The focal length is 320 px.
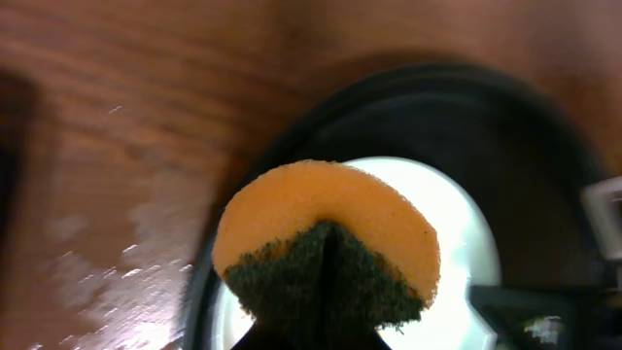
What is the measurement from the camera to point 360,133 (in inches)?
7.82

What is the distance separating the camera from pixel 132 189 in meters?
0.166

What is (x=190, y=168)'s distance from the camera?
175 millimetres

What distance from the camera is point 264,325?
0.062 m

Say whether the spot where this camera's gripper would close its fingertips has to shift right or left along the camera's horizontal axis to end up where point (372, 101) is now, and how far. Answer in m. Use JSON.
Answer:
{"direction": "right", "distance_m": 0.038}

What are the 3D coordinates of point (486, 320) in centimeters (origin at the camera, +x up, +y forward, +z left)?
(-9.7, 21.0, -11.6)

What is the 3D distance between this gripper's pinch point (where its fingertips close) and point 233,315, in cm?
10.3

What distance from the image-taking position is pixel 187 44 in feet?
0.569

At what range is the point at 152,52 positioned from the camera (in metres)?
0.168

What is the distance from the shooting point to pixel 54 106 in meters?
0.155

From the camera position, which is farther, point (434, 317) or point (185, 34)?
point (434, 317)

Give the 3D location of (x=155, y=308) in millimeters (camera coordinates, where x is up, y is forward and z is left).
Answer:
(-73, 171, 86)

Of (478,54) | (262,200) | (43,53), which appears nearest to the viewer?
(262,200)

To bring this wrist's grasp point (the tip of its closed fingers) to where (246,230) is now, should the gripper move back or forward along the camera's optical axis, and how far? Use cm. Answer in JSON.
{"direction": "back", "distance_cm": 1.7}

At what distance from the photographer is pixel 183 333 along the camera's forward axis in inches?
6.75

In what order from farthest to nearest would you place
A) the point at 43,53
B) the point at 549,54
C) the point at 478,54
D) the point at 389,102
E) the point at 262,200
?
the point at 549,54, the point at 478,54, the point at 389,102, the point at 43,53, the point at 262,200

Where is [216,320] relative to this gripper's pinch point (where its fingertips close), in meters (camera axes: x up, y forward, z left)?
(-0.046, 0.078, 0.053)

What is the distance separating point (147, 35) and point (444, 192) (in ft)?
0.675

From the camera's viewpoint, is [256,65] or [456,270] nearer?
[256,65]

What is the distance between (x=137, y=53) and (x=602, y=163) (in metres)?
0.373

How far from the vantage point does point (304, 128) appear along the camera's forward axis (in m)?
0.186

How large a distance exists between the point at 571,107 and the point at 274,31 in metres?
0.258

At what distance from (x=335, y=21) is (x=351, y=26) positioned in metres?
0.011

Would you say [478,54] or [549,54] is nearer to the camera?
[478,54]

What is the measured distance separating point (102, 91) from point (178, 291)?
0.371ft

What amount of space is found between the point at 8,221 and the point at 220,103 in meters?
0.116

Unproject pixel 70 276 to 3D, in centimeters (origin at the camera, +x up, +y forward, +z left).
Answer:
(-5.1, 15.8, 12.3)
